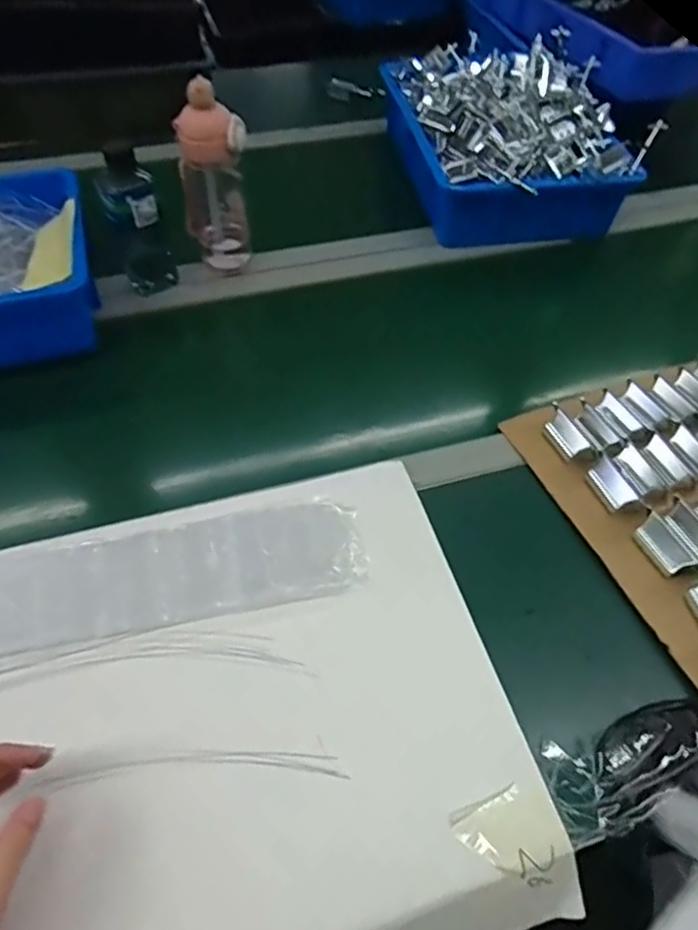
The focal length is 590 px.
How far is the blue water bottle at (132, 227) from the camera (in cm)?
68.0
